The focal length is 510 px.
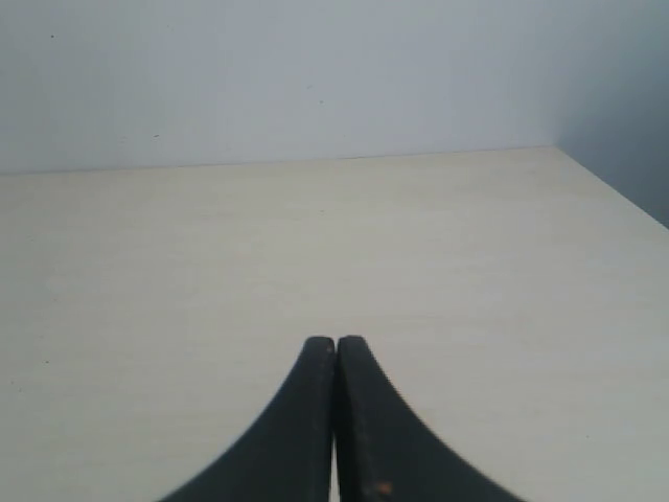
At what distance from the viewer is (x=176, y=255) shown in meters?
0.492

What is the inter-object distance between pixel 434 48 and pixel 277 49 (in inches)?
7.15

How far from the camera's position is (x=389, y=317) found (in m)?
0.413

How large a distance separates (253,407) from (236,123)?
0.388m

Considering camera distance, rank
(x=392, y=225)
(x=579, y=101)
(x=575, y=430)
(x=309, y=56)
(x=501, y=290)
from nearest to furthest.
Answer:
(x=575, y=430), (x=501, y=290), (x=392, y=225), (x=309, y=56), (x=579, y=101)

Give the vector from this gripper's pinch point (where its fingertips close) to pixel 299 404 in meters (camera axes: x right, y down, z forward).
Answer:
(-0.007, -0.005, -0.034)

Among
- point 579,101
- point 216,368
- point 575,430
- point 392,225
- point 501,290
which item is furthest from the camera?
point 579,101

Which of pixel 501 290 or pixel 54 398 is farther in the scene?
pixel 501 290

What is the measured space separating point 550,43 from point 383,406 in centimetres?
63.5

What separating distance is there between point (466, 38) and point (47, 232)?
1.641 feet

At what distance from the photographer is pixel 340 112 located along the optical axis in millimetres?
638

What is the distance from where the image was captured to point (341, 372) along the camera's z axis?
9.8 cm

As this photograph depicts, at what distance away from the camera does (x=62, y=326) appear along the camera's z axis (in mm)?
405

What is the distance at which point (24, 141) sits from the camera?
2.033 feet

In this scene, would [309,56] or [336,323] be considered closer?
[336,323]

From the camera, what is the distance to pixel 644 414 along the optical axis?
13.23 inches

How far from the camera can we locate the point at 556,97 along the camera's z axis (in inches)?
25.96

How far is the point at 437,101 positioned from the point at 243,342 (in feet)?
1.323

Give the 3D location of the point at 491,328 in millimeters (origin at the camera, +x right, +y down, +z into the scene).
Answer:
(124, 76, 402)

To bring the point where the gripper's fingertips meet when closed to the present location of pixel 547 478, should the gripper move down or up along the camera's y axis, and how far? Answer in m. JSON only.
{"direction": "down", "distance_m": 0.108}

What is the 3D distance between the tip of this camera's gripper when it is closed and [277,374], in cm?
25.8

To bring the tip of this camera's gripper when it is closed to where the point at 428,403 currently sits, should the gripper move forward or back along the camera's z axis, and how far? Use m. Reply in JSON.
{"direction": "forward", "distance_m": 0.222}

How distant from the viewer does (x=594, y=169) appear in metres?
0.735

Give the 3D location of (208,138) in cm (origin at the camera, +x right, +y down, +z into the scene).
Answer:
(-15.4, -11.4, 64.1)

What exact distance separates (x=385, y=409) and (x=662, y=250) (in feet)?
1.690

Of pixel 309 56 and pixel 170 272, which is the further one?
pixel 309 56

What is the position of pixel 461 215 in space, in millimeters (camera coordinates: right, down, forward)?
(138, -16, 552)
